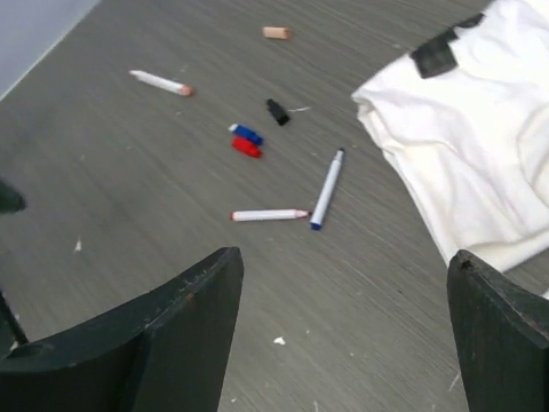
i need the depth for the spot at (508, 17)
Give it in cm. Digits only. 42.8
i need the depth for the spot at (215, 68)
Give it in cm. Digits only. 61.4
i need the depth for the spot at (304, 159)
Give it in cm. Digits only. 50.3
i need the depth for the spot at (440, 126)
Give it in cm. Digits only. 41.6
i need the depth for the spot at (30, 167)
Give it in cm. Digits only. 68.9
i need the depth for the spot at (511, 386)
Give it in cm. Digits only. 8.6
